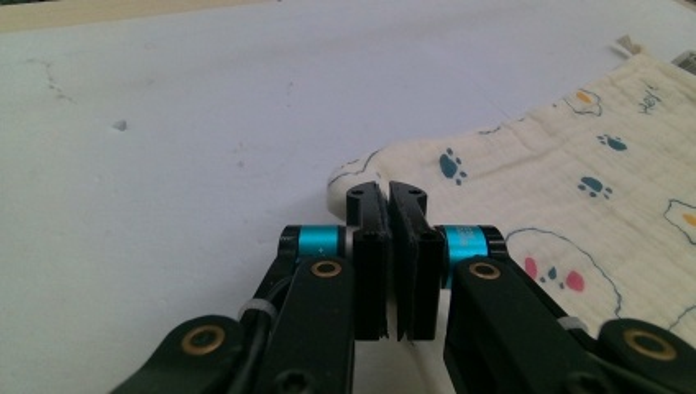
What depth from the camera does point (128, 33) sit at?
0.21 metres

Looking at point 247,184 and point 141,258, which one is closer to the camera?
point 141,258

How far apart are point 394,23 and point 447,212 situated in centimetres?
16.7

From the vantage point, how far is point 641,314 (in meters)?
0.14

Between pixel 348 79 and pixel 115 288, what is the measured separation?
0.15 meters

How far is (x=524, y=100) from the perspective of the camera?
0.22 metres

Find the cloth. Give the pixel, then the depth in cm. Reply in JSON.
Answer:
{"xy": [575, 179], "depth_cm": 18.4}

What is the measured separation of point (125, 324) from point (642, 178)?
0.825 feet

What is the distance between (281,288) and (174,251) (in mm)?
74

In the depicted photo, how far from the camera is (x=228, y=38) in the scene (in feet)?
0.71

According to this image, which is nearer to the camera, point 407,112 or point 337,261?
point 337,261

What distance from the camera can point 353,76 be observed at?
211mm

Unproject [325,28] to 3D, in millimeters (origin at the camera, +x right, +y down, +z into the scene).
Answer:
(-15, -114, 240)

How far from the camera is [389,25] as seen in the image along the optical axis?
0.26m

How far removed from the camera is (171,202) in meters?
0.14

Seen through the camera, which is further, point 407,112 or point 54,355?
point 407,112

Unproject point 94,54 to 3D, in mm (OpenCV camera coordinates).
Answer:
(-136, -76, 190)

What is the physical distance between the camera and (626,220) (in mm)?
172
